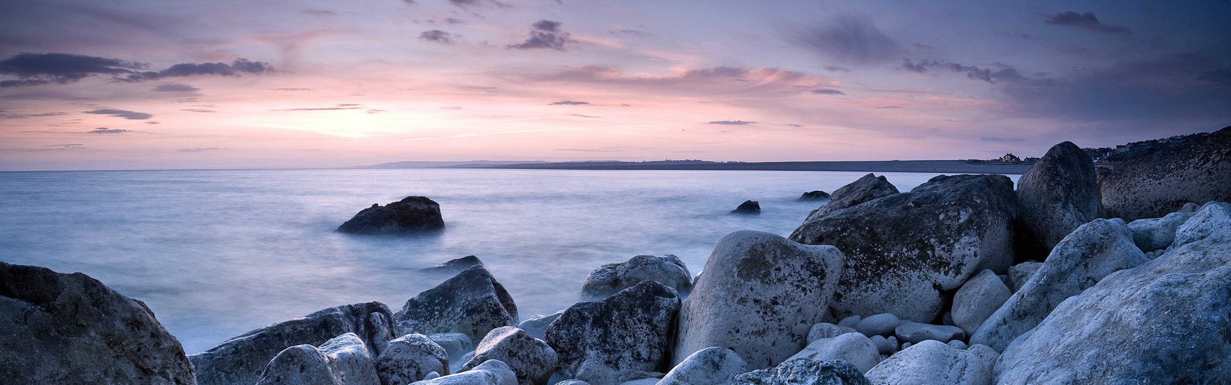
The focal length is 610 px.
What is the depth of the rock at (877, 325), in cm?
467.2
